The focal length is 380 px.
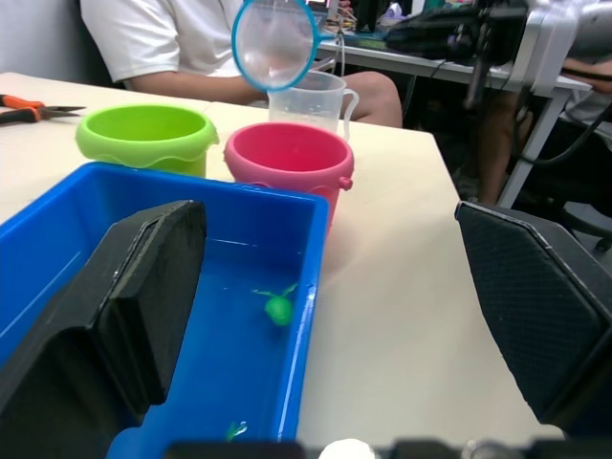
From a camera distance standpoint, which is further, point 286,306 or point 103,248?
point 286,306

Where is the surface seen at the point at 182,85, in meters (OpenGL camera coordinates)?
(-0.265, 0.314, -0.806)

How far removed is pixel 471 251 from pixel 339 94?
35.0 centimetres

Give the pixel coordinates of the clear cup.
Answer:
[306,100]

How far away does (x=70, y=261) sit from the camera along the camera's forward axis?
0.874 ft

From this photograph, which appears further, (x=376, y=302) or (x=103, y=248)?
(x=376, y=302)

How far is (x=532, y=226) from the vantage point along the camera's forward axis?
7.2 centimetres

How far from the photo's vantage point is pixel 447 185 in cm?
46.4

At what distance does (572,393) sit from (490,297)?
0.025 meters

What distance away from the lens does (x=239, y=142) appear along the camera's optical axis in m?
0.327

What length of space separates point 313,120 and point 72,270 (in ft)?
0.937

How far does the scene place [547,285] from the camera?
0.064 meters

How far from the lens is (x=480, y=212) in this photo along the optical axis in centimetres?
8.7

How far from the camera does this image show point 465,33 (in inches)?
11.78

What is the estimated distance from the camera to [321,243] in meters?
0.234

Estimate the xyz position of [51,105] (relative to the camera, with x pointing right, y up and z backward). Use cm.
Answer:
(-39.4, 19.4, -57.2)

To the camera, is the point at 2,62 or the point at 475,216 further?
the point at 2,62

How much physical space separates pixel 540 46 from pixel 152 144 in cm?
30.0
